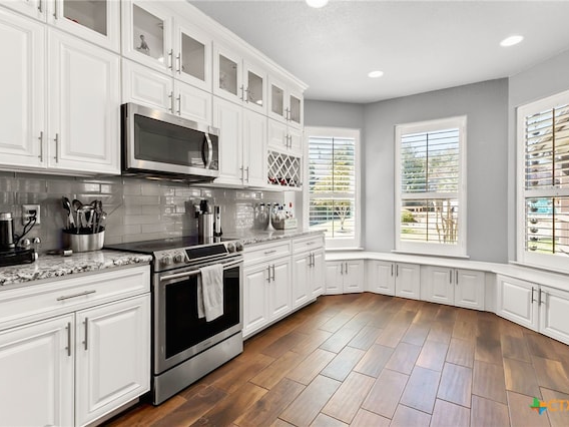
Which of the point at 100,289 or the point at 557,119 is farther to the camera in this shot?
the point at 557,119

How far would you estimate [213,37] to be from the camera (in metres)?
2.70

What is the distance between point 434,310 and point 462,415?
80.5 inches

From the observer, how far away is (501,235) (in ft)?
12.6

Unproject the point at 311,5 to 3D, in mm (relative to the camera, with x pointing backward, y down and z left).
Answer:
(-2426, -1632, -212)

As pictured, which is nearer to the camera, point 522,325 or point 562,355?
point 562,355

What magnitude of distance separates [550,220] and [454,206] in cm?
106

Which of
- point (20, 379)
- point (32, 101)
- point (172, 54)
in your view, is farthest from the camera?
point (172, 54)

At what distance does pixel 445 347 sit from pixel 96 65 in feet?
11.3

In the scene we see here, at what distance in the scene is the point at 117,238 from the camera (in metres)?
2.39

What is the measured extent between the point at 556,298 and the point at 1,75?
4437 mm

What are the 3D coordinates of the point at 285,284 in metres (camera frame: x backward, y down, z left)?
(-3.26, 0.74, -0.01)

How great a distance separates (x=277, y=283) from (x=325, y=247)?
4.35ft

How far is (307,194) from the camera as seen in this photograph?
15.0ft

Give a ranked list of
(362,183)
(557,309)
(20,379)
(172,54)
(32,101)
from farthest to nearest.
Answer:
(362,183) > (557,309) > (172,54) > (32,101) > (20,379)

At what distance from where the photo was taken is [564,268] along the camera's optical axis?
3112 millimetres

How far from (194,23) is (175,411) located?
2.80 metres

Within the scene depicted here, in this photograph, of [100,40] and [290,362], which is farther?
[290,362]

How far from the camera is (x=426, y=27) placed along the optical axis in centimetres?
272

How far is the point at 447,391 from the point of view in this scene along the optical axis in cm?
207

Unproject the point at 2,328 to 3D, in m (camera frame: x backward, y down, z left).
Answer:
(-1.38, 0.49, 1.21)

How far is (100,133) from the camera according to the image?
1981mm

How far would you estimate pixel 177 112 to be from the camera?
7.95ft
